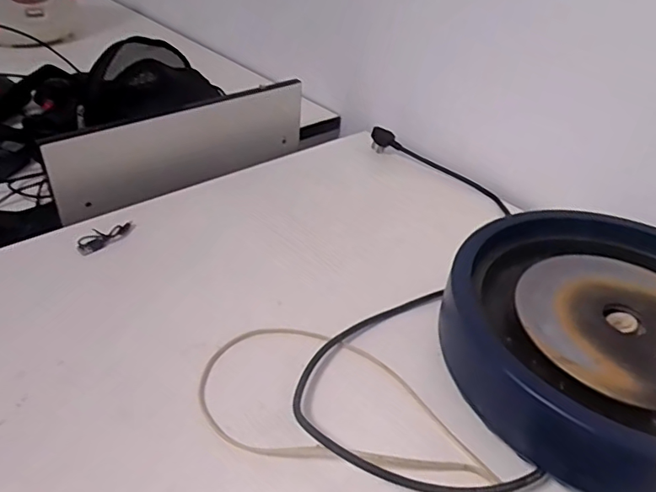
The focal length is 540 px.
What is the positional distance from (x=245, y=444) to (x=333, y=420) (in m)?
0.07

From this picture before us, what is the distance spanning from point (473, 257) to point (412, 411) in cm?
15.0

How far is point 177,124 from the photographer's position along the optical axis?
0.72 metres

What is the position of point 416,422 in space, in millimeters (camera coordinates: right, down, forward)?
(75, 150, 458)

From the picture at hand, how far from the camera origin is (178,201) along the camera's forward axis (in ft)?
2.27

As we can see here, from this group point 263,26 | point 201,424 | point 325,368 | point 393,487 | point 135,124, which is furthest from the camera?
point 263,26

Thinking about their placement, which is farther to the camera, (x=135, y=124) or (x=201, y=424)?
(x=135, y=124)

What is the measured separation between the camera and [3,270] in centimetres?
56.0

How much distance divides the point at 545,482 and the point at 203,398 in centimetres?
28.1

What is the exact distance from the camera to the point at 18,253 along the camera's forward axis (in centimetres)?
59.3

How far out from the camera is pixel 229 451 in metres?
0.42

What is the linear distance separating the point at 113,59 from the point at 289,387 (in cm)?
50.9

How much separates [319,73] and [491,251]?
467 millimetres

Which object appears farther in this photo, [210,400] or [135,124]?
[135,124]

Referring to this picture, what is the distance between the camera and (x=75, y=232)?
2.014ft

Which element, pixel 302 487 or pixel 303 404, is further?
pixel 303 404

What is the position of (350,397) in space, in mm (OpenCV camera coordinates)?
(19, 131, 469)

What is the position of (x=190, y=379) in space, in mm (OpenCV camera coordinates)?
(-121, 117, 473)

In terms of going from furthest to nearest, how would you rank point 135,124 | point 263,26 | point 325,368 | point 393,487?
point 263,26 → point 135,124 → point 325,368 → point 393,487

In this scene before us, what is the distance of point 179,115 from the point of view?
717 millimetres

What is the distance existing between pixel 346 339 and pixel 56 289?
11.83 inches

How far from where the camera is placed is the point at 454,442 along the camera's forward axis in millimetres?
446

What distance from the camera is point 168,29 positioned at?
790 millimetres
